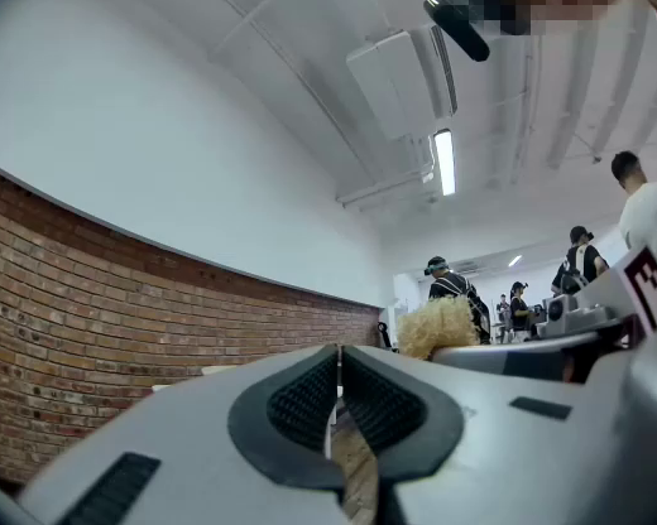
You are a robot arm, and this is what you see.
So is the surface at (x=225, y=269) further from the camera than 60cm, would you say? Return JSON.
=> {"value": true}
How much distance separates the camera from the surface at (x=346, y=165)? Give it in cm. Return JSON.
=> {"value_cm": 255.4}
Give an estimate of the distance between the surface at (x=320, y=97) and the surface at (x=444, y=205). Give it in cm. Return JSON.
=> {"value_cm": 322.0}
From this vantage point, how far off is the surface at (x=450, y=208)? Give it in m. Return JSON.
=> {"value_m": 3.445}
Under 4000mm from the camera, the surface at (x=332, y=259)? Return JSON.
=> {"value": true}
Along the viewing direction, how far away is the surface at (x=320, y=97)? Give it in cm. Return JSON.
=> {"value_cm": 161.5}
